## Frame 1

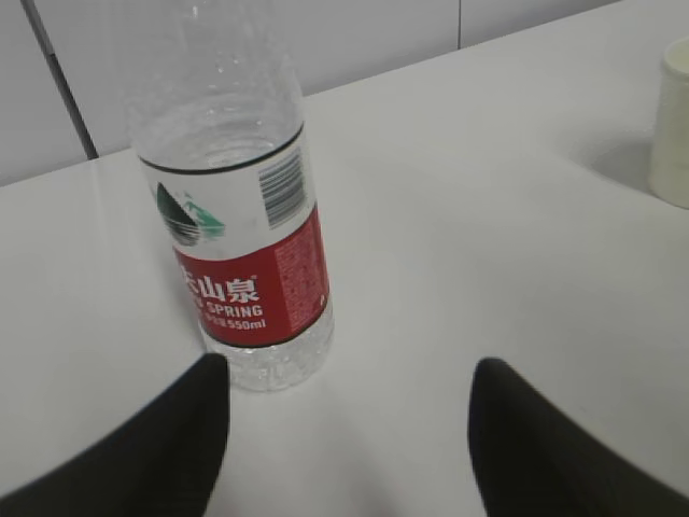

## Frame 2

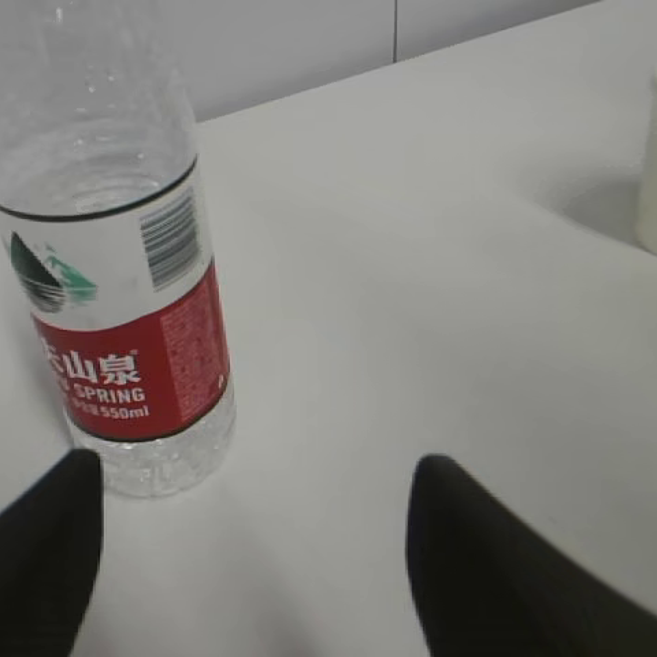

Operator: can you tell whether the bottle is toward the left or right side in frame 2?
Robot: Left
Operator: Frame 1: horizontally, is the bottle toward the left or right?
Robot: Left
